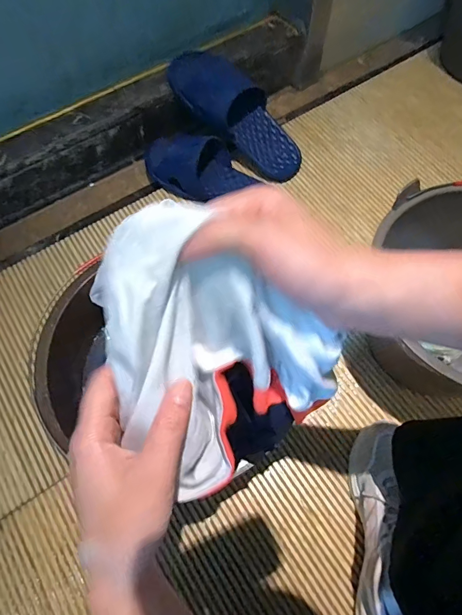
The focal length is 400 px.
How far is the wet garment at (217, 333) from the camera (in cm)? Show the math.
Opposite edges: (121, 222), (311, 412)
True span parallel to the image plane ~ 16.6 cm
Apparent span = sqrt((311 - 121)**2 + (412 - 222)**2) = 269 px
Distance = focal length * true span / apparent span = 400 * 16.6 / 269 = 24.7 cm
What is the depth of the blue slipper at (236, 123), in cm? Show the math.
Opposite edges: (175, 58), (299, 170)
True span parallel to the image plane ~ 29.0 cm
Apparent span = sqrt((299 - 175)**2 + (170 - 58)**2) = 167 px
Distance = focal length * true span / apparent span = 400 * 29.0 / 167 = 69.5 cm
